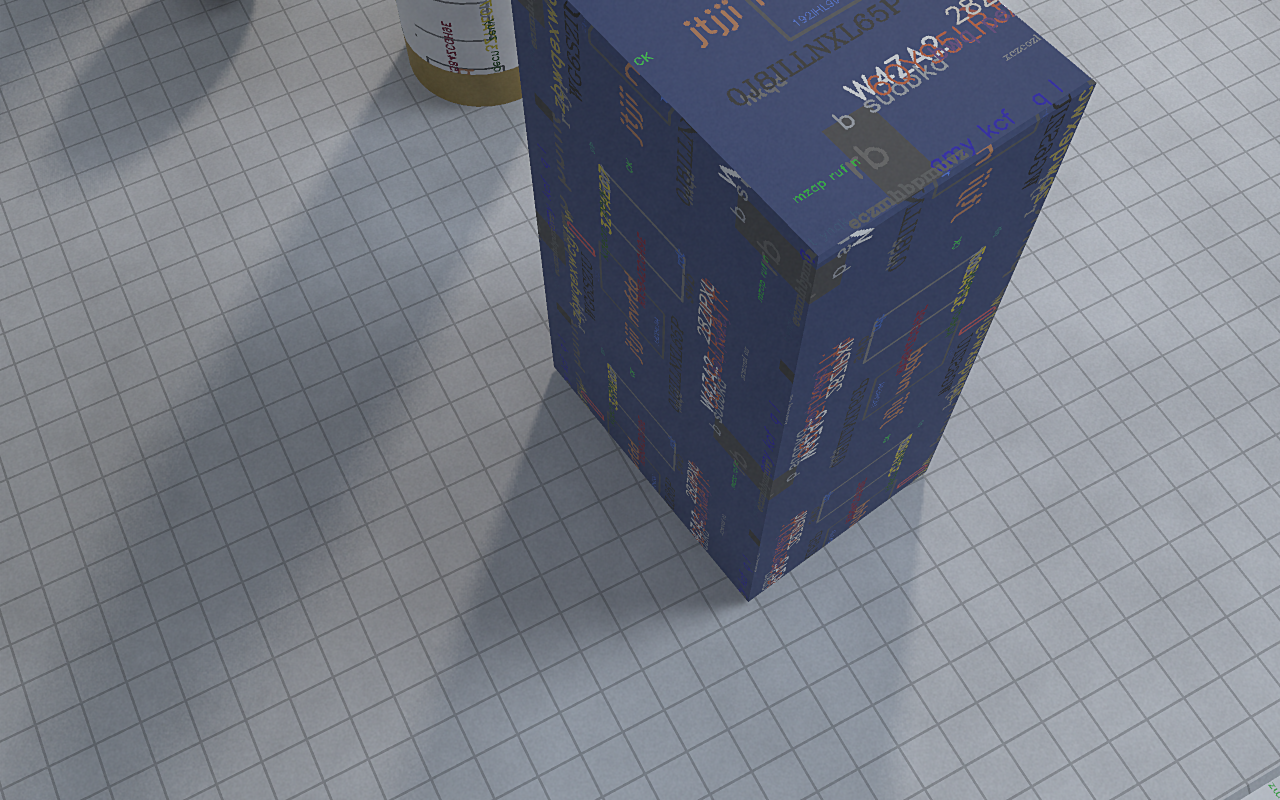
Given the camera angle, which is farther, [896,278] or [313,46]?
[313,46]

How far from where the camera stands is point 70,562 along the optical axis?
0.352 metres

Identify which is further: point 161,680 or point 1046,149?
point 161,680

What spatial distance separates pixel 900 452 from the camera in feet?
1.083

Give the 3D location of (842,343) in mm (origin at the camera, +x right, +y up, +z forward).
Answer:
(37, 10, 244)

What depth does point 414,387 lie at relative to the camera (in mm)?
378

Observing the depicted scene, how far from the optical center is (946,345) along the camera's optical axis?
11.29 inches

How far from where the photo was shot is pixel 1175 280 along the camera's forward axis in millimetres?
395

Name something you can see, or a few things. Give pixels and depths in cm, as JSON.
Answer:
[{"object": "box", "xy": [782, 238], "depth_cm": 21.4}]

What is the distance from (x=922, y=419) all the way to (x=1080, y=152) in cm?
14.6

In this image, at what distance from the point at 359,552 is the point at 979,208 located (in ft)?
0.637

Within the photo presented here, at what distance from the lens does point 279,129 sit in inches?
16.64

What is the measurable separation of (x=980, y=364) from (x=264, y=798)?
0.225m

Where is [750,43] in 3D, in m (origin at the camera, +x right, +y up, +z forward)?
(0.019, 0.062, 0.230)

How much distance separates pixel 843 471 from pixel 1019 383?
0.094 metres

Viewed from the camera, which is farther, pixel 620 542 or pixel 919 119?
pixel 620 542

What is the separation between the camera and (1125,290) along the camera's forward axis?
1.289 ft

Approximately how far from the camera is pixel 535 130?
28.4cm
